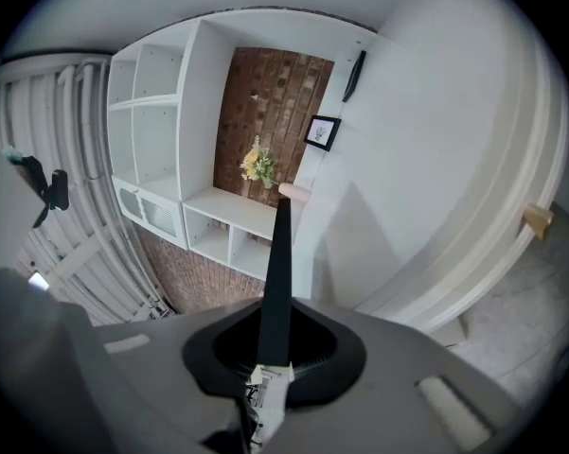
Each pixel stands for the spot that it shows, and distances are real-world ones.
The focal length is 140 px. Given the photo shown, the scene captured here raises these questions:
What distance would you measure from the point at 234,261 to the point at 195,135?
591 millimetres

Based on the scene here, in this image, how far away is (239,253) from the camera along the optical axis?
0.74 metres

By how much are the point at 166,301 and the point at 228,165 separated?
131.52 inches

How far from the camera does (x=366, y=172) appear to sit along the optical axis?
0.478ft

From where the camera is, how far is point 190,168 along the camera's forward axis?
1.626 ft

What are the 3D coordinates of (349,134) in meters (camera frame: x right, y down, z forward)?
(0.135, -0.188, 0.250)

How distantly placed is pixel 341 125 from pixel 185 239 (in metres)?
0.81

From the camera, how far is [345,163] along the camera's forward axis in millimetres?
232

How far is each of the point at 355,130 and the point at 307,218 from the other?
0.27 m

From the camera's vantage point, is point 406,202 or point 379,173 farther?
point 379,173

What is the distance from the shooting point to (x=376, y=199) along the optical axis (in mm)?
116

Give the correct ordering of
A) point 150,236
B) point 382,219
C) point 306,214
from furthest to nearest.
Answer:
point 150,236 > point 306,214 > point 382,219

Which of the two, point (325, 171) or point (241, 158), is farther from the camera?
point (241, 158)

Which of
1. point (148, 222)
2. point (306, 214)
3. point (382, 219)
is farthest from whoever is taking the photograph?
point (148, 222)

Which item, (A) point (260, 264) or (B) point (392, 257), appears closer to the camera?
(B) point (392, 257)

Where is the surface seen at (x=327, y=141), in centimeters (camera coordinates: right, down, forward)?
(14.0, -27.7, 41.6)

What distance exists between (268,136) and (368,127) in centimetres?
55.2

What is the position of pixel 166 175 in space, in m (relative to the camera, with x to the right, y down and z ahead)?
(-0.674, -0.295, 0.645)

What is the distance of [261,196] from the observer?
0.77 m

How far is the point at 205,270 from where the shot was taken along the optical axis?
1.29m

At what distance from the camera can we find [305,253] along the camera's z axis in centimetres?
30.3

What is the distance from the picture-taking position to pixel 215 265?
1211 millimetres

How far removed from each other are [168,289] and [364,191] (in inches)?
117.78
